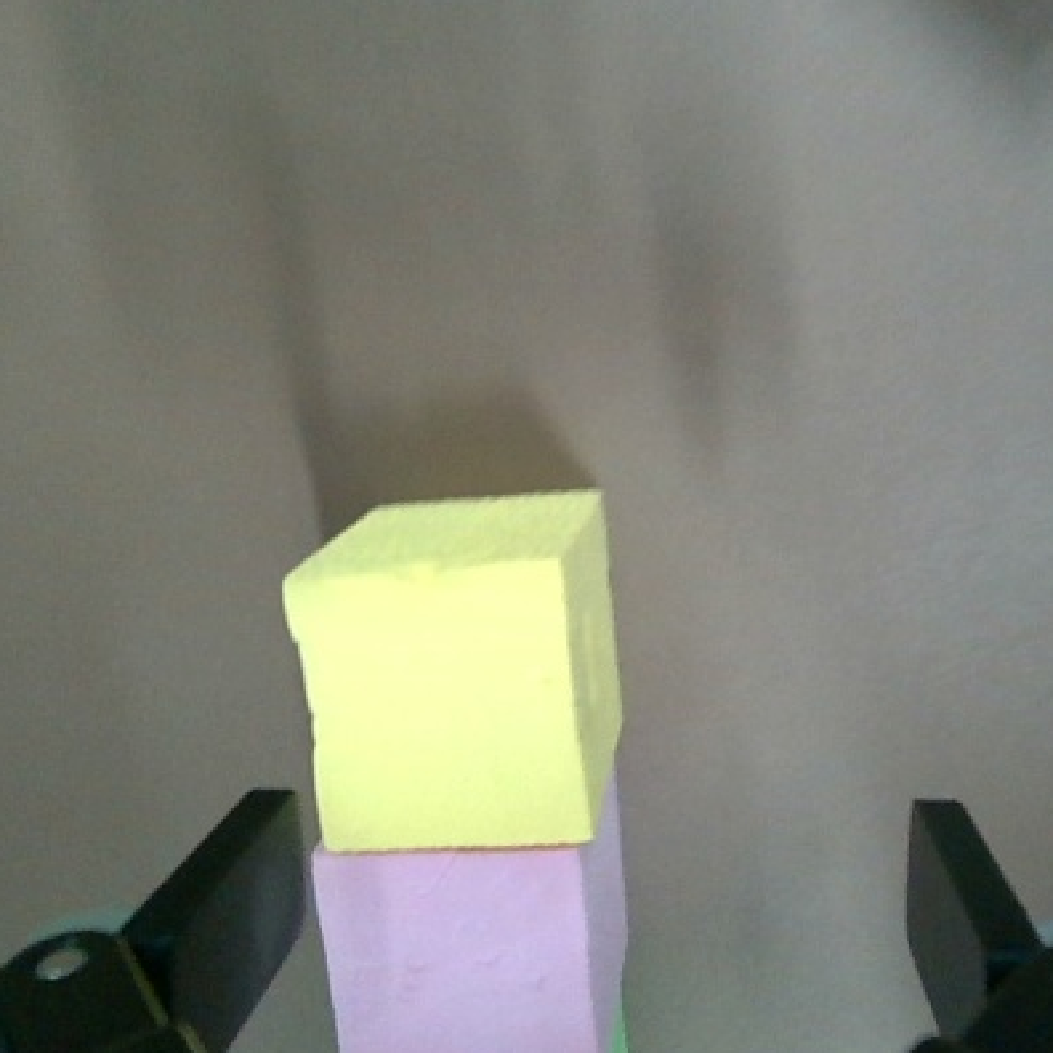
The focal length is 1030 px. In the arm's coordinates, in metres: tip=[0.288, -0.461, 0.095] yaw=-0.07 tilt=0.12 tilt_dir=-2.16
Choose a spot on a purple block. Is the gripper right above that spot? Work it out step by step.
Purple block: at (471, 958)
Spot straight below the gripper: (655, 632)
Offset right in the image ≈ -0.035 m
Offset up in the image ≈ -0.052 m
Image right, in the arm's axes = (cos(yaw), sin(yaw)) = (cos(-0.07), sin(-0.07)) = (0.998, -0.070)
Image up, in the arm's axes = (-sin(yaw), cos(yaw)) = (0.070, 0.998)
Move = offset right * image right + offset up * image up = -0.035 * (0.998, -0.070) + (-0.052) * (0.070, 0.998) = (-0.039, -0.049) m
New position = tip + move = (0.288, -0.461) + (-0.039, -0.049) = (0.249, -0.510) m
Length of the move = sqrt((-0.039)^2 + (-0.049)^2) = 0.063 m
Lined up (within 0.02 m)? 0.063 >= 0.02, so no
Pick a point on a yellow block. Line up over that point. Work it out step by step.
Yellow block: at (448, 623)
Spot straight below the gripper: (655, 632)
Offset right in the image ≈ -0.037 m
Offset up in the image ≈ 0.022 m
Image right, in the arm's axes = (cos(yaw), sin(yaw)) = (cos(-0.07), sin(-0.07)) = (0.998, -0.070)
Image up, in the arm's axes = (-sin(yaw), cos(yaw)) = (0.070, 0.998)
Move = offset right * image right + offset up * image up = -0.037 * (0.998, -0.070) + 0.022 * (0.070, 0.998) = (-0.035, 0.025) m
New position = tip + move = (0.288, -0.461) + (-0.035, 0.025) = (0.253, -0.436) m
Length of the move = sqrt((-0.035)^2 + 0.025^2) = 0.043 m
Lined up already (within 0.02 m)? 0.043 >= 0.02, so no
